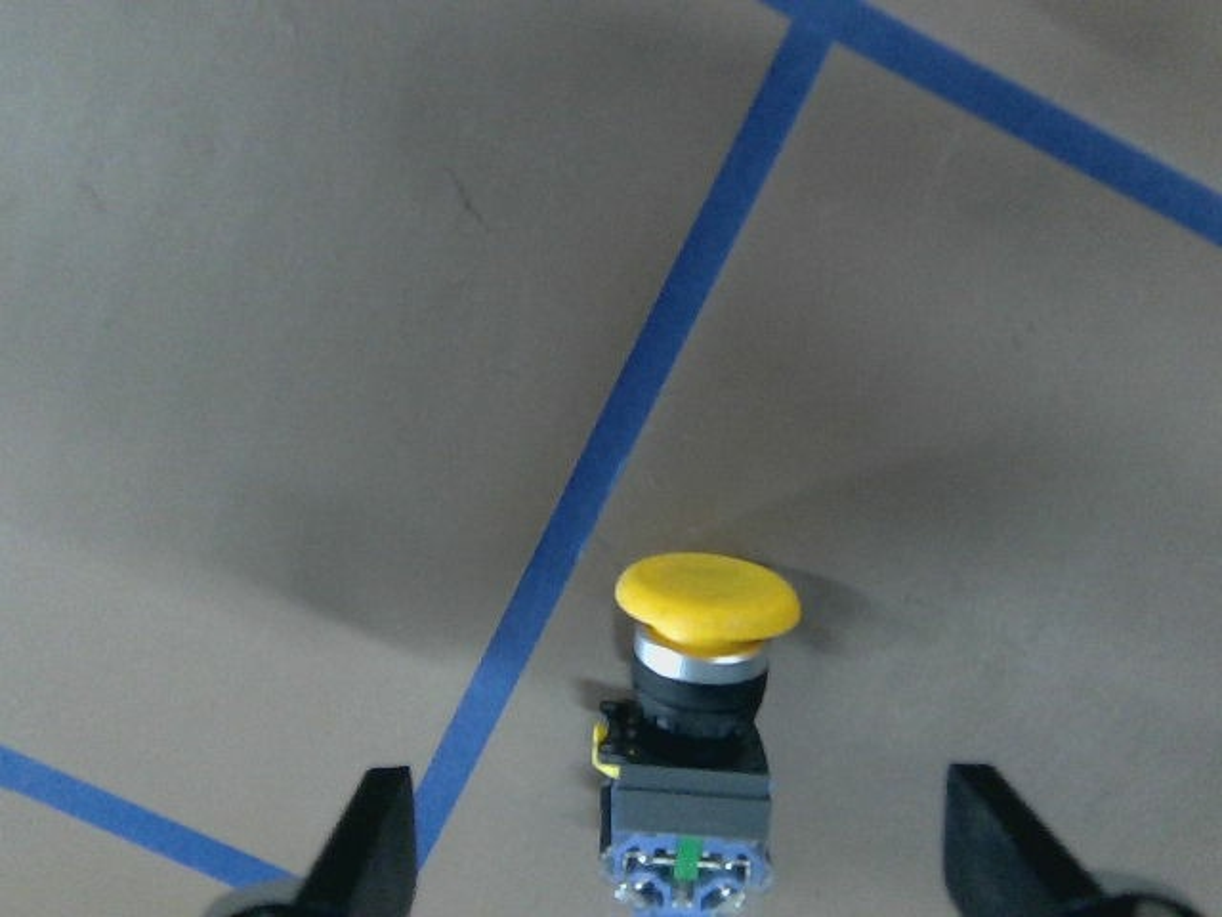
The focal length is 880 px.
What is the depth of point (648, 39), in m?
0.18
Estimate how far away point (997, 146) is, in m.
0.19
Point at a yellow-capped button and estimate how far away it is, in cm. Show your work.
Position in the image: (711, 602)
Edges: (619, 603), (799, 603)
Apparent size = 799 - 619 = 180 px
Real size ≈ 3.6 cm
Depth = focal length × real size / apparent size = 880 × 3.6 / 180 = 17.6 cm
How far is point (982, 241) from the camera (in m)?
0.19
